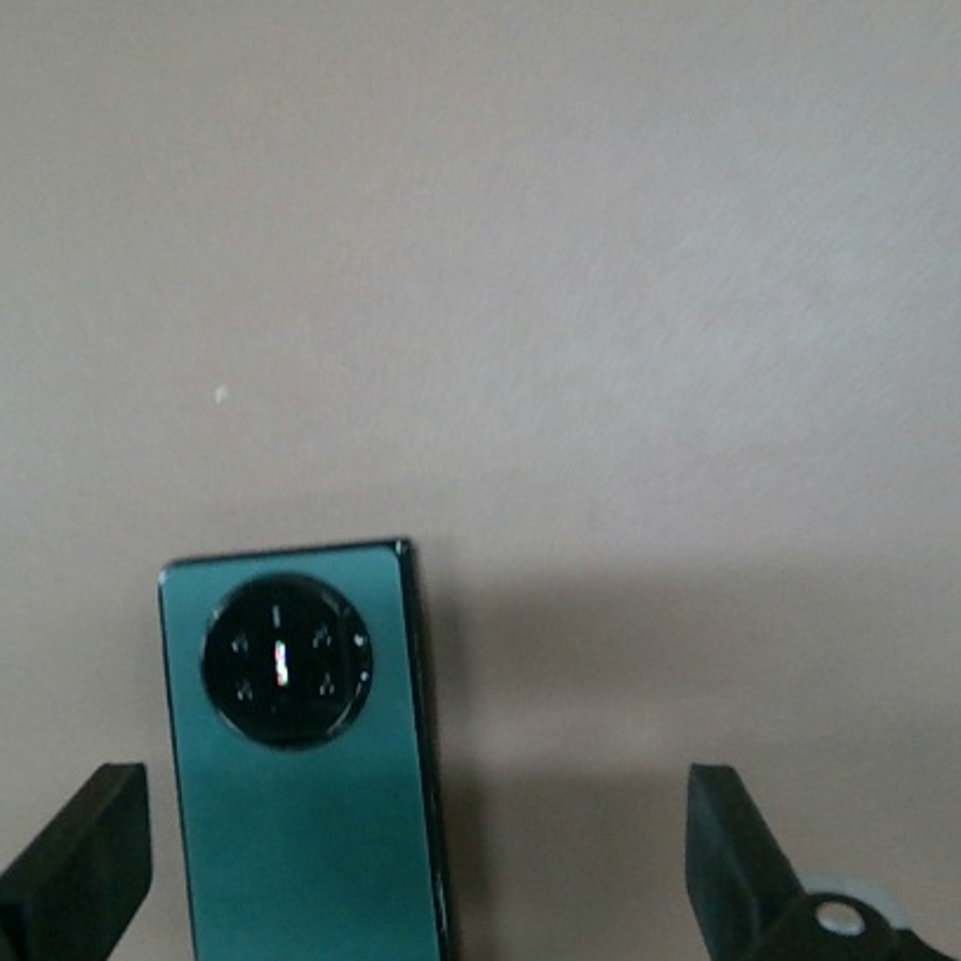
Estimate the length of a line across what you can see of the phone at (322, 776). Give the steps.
True span ≈ 7.1 cm
Endpoints: (179, 790), (437, 765)
Span in pixels = sqrt((437 - 179)^2 + (790 - 765)^2) = 259 px
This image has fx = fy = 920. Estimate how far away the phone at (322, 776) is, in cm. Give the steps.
Depth = focal length * true span / span in pixels = 920 * 7.1 / 259 = 25.2 cm
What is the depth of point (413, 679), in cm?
23.8
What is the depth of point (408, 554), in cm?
24.1
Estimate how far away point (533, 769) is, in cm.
24.4
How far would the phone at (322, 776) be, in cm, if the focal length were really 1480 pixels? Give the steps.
Depth = focal length * true span / span in pixels = 1480 * 7.1 / 259 = 40.6 cm
